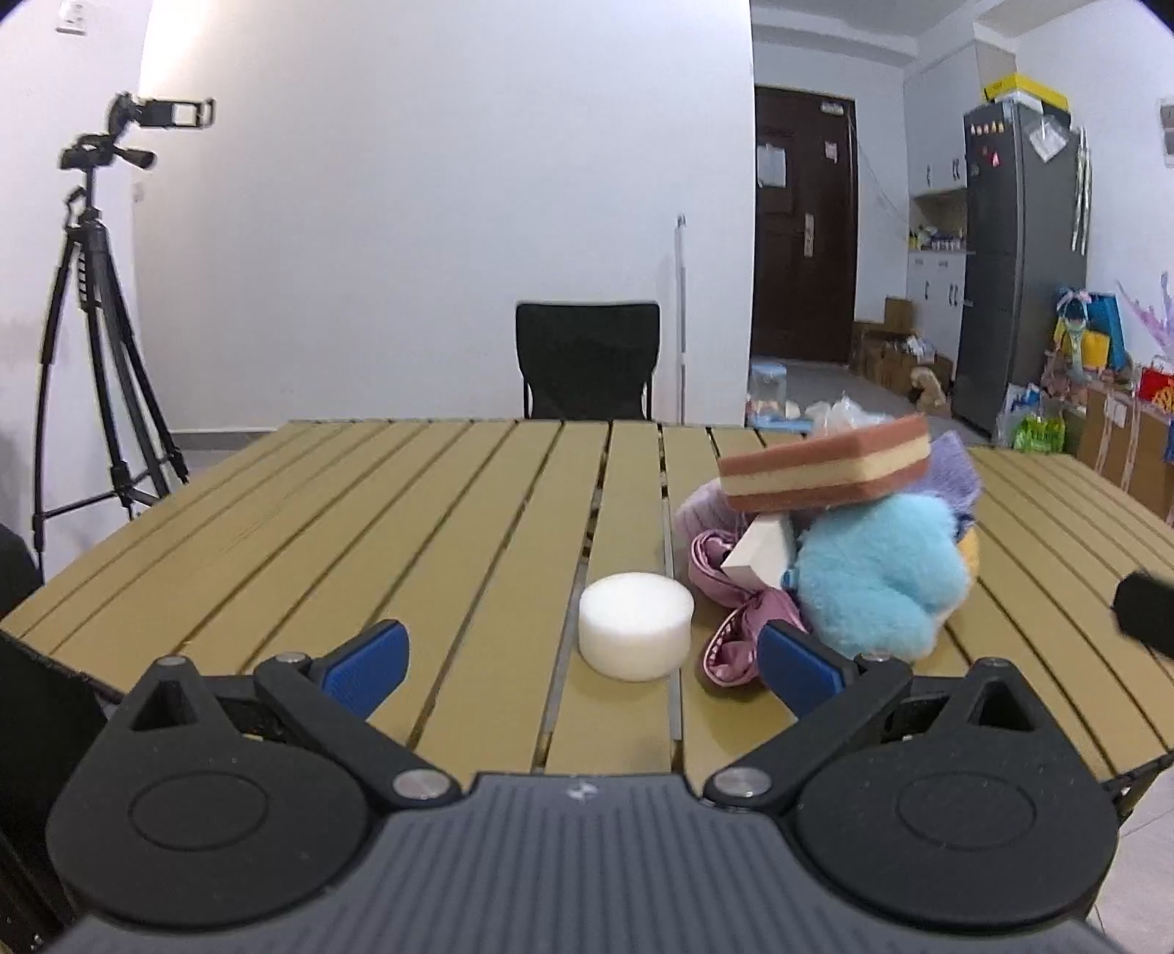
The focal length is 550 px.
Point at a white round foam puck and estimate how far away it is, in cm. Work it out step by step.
Pixel: (633, 617)
Endpoints: (578, 622), (690, 631)
Size in the image = √((690 − 578)² + (631 − 622)²) = 112 px
True size ≈ 5.8 cm
Distance from the camera = focal length × true size / size in the image = 550 × 5.8 / 112 = 28.5 cm
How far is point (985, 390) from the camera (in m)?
2.295
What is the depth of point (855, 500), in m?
0.229
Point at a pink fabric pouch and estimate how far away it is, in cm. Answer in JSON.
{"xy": [727, 660], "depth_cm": 25.6}
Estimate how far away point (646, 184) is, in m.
1.580
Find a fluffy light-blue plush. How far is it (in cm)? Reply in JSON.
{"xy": [882, 574], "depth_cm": 22.1}
